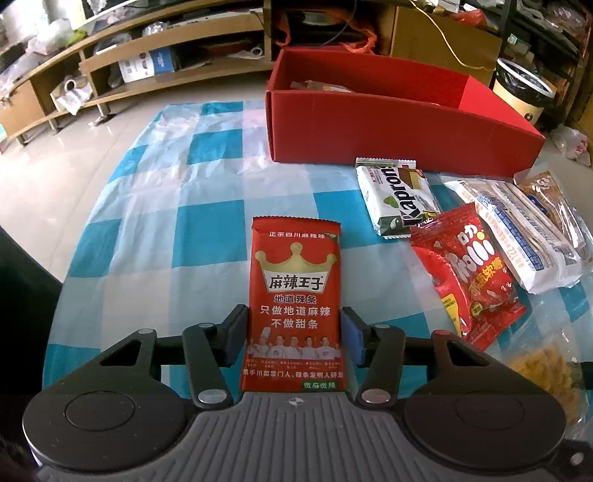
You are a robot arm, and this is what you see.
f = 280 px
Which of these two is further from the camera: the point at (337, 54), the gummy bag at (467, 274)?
The point at (337, 54) is the more distant one.

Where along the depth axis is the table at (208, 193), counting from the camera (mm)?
The camera is 219 millimetres from the table at (208, 193).

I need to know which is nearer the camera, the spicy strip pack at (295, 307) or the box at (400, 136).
The spicy strip pack sits closer.

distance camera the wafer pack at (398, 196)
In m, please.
Approximately 0.199 metres.

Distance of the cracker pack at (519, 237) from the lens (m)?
It's about 0.151 metres away.

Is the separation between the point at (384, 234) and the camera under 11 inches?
yes

